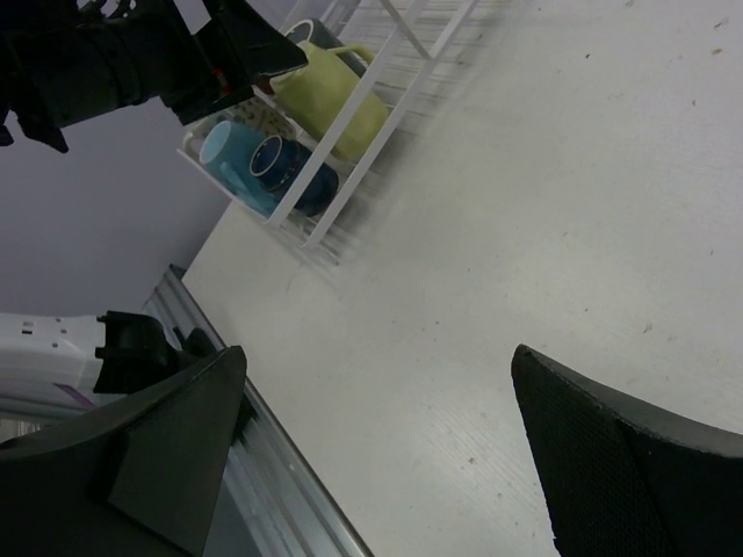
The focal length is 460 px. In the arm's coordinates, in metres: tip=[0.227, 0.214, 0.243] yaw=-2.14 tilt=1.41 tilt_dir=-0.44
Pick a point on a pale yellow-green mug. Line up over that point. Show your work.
Pale yellow-green mug: at (314, 92)
Going straight down, the gripper lands at: (581, 439)
Gap right in the picture ≈ -0.151 m
Gap up in the picture ≈ 0.324 m
Picture right, in the arm's axes = (cos(yaw), sin(yaw)) = (cos(-2.14), sin(-2.14)) = (-0.539, -0.842)
Picture up, in the arm's axes = (-sin(yaw), cos(yaw)) = (0.842, -0.539)
Move = gap right × picture right + gap up × picture up = -0.151 × (-0.539, -0.842) + 0.324 × (0.842, -0.539) = (0.354, -0.047) m
Target = tip + move = (0.227, 0.214) + (0.354, -0.047) = (0.581, 0.167) m
Distance to move = √(0.354² + (-0.047)²) = 0.357 m
Lined up to begin with (within 0.02 m)? 0.357 ≥ 0.02, so no
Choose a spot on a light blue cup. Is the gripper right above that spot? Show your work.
Light blue cup: at (230, 144)
Going straight down, the gripper lands at: (581, 439)
Gap right in the picture ≈ -0.265 m
Gap up in the picture ≈ 0.314 m
Picture right, in the arm's axes = (cos(yaw), sin(yaw)) = (cos(-2.14), sin(-2.14)) = (-0.539, -0.842)
Picture up, in the arm's axes = (-sin(yaw), cos(yaw)) = (0.842, -0.539)
Move = gap right × picture right + gap up × picture up = -0.265 × (-0.539, -0.842) + 0.314 × (0.842, -0.539) = (0.407, 0.054) m
Target = tip + move = (0.227, 0.214) + (0.407, 0.054) = (0.634, 0.268) m
Distance to move = √(0.407² + 0.054²) = 0.411 m
Lined up (within 0.02 m)? 0.411 ≥ 0.02, so no
